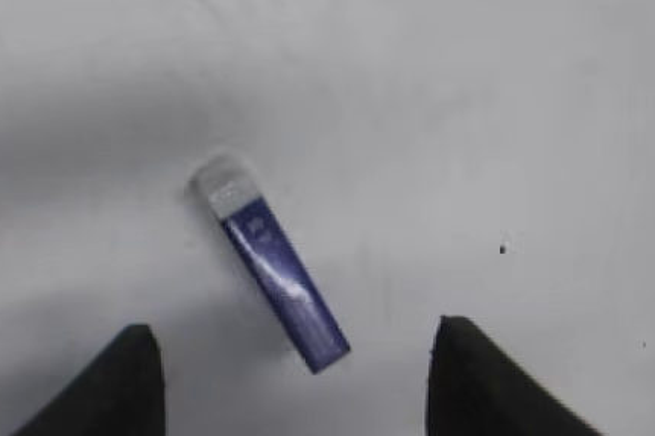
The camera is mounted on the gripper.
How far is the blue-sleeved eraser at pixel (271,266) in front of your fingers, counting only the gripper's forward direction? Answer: 1.7 inches from the fingertips.
